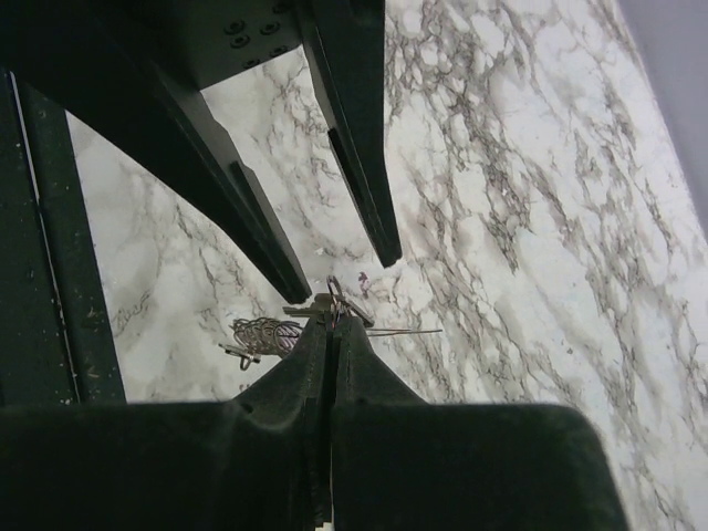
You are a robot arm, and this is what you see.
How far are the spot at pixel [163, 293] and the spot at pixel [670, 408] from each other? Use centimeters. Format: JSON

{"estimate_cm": 55.6}

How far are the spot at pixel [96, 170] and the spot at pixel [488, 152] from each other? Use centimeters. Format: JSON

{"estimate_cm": 38.2}

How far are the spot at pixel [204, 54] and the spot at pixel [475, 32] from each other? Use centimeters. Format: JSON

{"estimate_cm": 47.9}

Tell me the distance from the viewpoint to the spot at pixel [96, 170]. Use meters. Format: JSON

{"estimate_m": 0.343}

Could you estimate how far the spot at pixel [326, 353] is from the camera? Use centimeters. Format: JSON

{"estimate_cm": 10.5}

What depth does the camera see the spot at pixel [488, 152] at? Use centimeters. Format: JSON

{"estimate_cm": 48.0}

